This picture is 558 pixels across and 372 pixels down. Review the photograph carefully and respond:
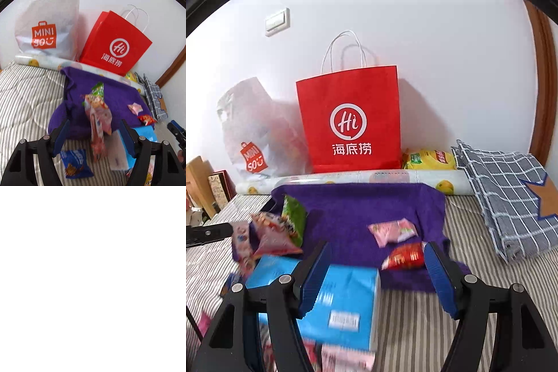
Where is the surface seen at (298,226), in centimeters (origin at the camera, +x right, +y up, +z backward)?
(-12.6, -6.6, -27.4)

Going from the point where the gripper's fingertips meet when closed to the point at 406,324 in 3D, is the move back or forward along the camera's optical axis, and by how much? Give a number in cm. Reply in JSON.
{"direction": "forward", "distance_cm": 2.4}

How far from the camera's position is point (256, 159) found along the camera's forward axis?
1.317 ft

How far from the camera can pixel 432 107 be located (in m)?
0.417

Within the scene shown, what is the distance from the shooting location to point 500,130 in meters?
0.404

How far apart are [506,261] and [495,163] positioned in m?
0.253

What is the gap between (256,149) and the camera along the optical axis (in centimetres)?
38.4

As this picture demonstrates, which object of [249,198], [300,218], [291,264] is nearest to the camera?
[291,264]

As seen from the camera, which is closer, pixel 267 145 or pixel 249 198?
pixel 267 145

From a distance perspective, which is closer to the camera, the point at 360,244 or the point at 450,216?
the point at 360,244

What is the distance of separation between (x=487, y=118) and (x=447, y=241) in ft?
1.313

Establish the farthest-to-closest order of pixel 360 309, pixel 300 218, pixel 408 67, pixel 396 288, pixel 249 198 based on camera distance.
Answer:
pixel 249 198 → pixel 408 67 → pixel 300 218 → pixel 396 288 → pixel 360 309

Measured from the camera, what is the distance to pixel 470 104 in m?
0.389

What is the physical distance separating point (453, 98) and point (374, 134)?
0.794ft

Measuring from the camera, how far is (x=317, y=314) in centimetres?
12.0

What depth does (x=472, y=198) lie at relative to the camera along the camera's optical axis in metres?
0.341

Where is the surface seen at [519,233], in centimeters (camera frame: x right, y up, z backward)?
(23.7, -7.0, -20.1)

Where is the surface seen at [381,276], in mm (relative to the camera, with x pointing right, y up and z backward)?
(10, -100, -178)

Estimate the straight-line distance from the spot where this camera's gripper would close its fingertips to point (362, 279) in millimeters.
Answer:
54

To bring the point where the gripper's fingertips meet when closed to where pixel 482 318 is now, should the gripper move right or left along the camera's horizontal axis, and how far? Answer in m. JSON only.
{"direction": "right", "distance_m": 0.036}

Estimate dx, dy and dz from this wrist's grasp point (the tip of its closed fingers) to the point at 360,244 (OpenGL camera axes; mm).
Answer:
(-23, -44, -135)

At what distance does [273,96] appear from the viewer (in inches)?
17.22

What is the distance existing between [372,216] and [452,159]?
0.269 meters

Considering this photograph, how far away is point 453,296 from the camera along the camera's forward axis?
0.060 metres

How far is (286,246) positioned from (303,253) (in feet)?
0.101

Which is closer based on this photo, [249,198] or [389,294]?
[389,294]

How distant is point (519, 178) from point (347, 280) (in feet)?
1.390
